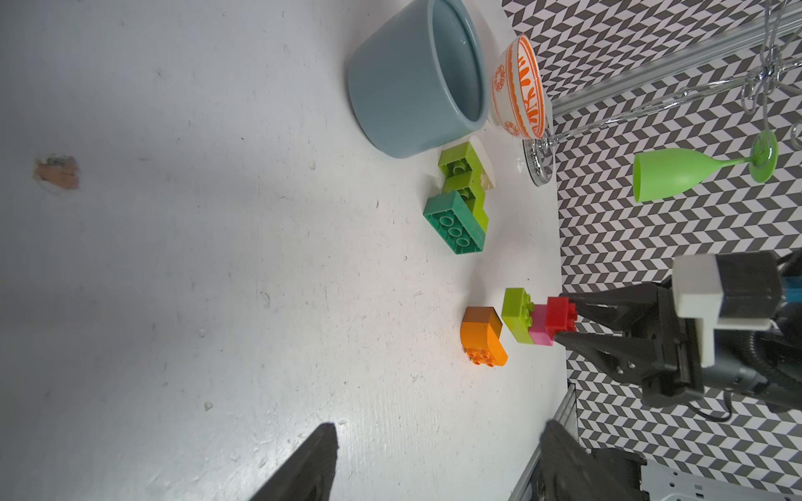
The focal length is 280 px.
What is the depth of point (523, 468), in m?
0.43
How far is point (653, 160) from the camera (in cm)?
48.1
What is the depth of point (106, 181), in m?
0.10
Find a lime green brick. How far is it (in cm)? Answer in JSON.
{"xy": [516, 310], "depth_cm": 28.8}
